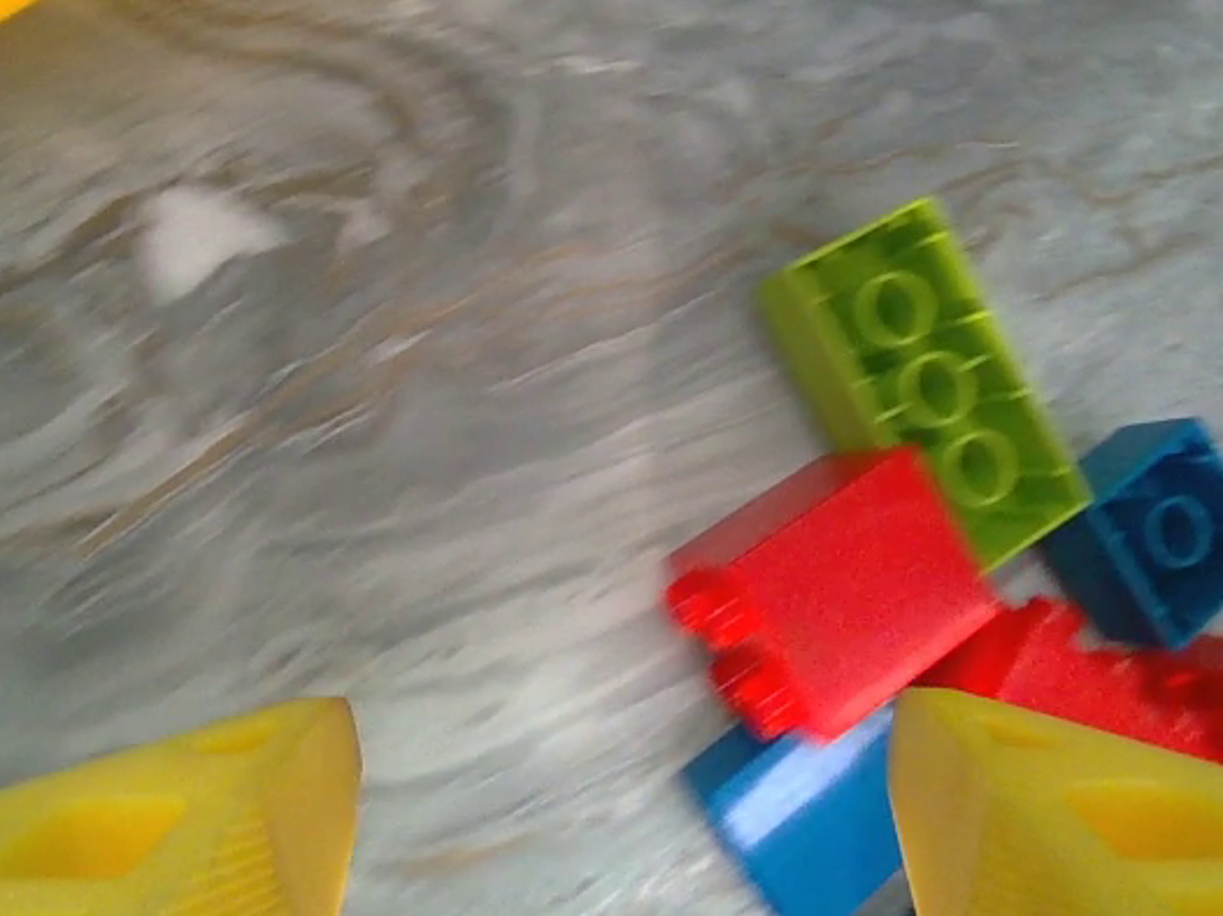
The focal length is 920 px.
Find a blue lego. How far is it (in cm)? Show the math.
Pixel: (1170, 540)
Edge pixels: (1089, 456), (1221, 606)
Span in the image = √((1221 − 1089)² + (606 − 456)²) = 200 px
Physical span ≈ 3.6 cm
Depth = focal length × physical span / span in the image = 920 × 3.6 / 200 = 16.6 cm
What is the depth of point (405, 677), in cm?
15.4
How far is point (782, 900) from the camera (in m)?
0.149
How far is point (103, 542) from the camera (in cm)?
14.6
